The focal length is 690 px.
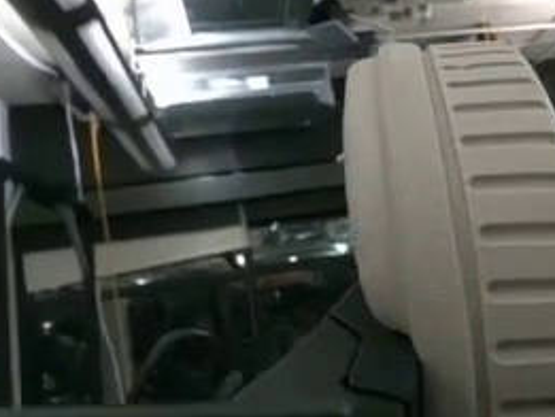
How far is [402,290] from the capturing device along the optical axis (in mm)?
73

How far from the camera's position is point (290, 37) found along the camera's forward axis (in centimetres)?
358.9

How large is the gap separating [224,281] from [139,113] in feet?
7.24

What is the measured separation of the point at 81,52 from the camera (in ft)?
7.80

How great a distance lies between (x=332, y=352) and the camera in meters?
0.07

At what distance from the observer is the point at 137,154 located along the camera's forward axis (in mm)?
3833

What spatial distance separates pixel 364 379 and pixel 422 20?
4.04 m

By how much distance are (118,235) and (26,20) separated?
3.41 m

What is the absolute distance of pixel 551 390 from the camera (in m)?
0.07

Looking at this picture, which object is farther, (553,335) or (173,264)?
(173,264)

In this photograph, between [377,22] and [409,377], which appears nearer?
[409,377]

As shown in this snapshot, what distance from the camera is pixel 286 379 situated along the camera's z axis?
0.212 ft

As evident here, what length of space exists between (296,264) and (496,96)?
5.10 meters

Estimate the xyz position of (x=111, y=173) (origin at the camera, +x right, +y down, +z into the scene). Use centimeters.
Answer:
(-117.1, -27.5, 542.3)

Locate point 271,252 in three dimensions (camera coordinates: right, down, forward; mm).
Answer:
(-19, 306, 5207)

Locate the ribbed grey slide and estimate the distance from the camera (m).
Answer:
[462, 247], 0.071 m

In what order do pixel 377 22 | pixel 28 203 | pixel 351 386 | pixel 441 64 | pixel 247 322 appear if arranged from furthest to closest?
pixel 247 322
pixel 377 22
pixel 28 203
pixel 441 64
pixel 351 386

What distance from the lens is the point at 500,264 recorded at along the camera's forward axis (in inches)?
2.72
